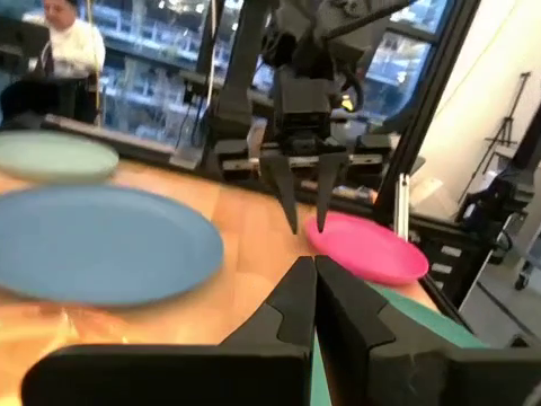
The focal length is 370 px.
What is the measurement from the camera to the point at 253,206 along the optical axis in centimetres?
63.8

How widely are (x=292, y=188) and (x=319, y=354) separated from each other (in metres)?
0.297

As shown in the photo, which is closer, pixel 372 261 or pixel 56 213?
pixel 56 213

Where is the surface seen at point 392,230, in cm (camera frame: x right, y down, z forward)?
(23.8, 5.4, 70.7)

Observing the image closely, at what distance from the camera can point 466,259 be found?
2.531ft

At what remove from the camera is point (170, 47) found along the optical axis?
2942 mm

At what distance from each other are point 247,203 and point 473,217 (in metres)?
0.503

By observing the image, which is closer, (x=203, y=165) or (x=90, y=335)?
(x=90, y=335)

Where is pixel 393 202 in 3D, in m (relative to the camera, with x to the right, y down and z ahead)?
(0.243, -0.001, 0.713)

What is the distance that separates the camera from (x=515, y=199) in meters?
0.715

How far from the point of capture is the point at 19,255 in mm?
348

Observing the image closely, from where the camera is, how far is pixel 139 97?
2928 millimetres

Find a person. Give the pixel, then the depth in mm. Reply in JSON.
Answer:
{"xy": [65, 45], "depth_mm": 1891}

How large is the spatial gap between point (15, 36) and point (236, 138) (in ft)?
5.992

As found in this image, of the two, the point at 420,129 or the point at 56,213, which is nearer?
the point at 56,213

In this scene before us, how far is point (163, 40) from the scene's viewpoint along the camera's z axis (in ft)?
9.596

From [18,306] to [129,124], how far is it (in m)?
2.926

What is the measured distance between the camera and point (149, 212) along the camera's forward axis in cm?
49.7
